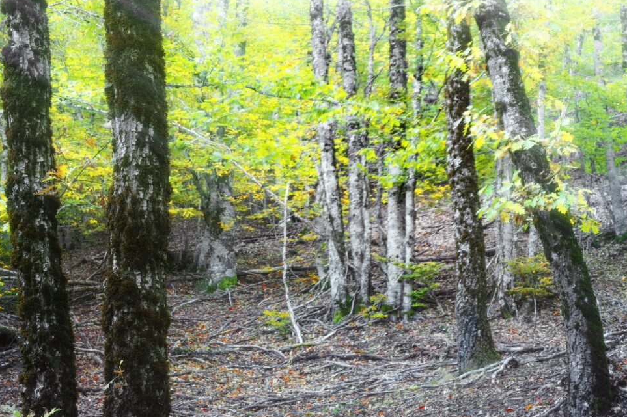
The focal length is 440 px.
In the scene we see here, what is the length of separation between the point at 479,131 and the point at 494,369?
3616 mm

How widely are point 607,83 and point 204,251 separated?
48.5 ft

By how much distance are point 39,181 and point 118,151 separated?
159cm

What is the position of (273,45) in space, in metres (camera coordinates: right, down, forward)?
(-1.51, -6.20, 16.68)

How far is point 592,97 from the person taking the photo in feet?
41.8

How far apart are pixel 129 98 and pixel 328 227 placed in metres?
7.33

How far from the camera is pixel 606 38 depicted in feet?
85.7

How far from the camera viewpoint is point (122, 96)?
3.85 metres

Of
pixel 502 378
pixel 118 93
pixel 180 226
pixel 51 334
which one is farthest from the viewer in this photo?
pixel 180 226

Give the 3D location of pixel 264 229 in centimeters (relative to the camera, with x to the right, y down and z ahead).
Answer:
(-261, 113, 2324)

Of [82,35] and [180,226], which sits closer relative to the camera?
[82,35]

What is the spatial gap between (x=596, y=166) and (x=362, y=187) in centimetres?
1137

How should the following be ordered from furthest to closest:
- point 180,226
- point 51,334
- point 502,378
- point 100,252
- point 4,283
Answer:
point 180,226
point 100,252
point 4,283
point 502,378
point 51,334

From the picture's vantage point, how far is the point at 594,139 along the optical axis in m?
13.2

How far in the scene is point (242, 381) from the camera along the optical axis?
8.29 m

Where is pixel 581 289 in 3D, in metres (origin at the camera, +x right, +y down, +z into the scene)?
(2.51, 0.76, 4.17)

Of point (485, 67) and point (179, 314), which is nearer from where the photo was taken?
point (485, 67)

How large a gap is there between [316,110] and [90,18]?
4.39 meters

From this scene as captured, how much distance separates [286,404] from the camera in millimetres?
6862

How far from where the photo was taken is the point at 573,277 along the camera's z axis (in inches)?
165

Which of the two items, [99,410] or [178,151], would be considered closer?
[99,410]

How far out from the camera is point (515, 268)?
9.60 m

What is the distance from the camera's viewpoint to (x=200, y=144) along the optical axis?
11103mm
